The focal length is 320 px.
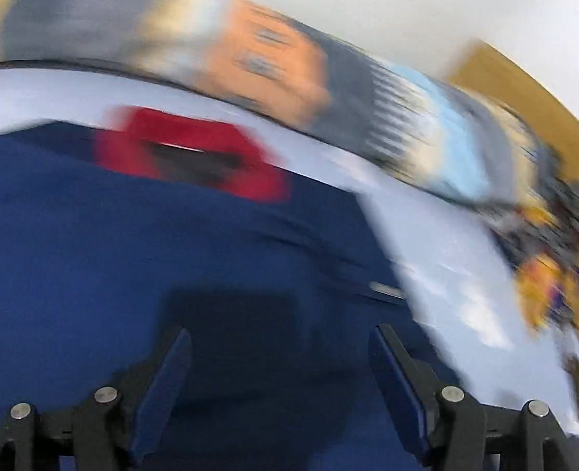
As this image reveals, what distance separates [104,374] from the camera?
6.34 inches

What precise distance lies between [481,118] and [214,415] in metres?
0.757

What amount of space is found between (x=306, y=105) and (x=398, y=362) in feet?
1.371

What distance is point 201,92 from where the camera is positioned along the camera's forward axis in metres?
0.412

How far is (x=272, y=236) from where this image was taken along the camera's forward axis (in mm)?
290

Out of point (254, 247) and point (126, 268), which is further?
point (254, 247)

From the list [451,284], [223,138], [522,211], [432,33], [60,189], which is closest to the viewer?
[60,189]

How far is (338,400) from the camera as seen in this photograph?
8.94 inches

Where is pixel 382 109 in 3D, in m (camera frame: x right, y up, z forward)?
(0.150, 0.203, 0.468)

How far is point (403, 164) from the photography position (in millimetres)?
532

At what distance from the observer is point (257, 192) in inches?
12.30

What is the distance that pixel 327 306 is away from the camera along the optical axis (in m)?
0.274

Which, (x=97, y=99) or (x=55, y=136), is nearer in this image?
(x=55, y=136)

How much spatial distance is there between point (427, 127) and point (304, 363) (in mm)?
489

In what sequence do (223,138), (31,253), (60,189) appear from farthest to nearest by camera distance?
(223,138) > (60,189) > (31,253)

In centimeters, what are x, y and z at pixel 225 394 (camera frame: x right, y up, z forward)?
(-4.2, -10.6, 19.1)

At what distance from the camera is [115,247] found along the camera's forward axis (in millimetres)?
217

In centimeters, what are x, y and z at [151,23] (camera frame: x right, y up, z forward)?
(-17.2, 27.1, 31.0)

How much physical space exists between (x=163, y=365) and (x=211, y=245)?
0.591ft

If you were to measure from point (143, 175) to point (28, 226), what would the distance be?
0.117 m

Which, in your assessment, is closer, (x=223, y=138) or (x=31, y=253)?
(x=31, y=253)

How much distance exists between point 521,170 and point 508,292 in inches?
10.87

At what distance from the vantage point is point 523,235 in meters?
0.560
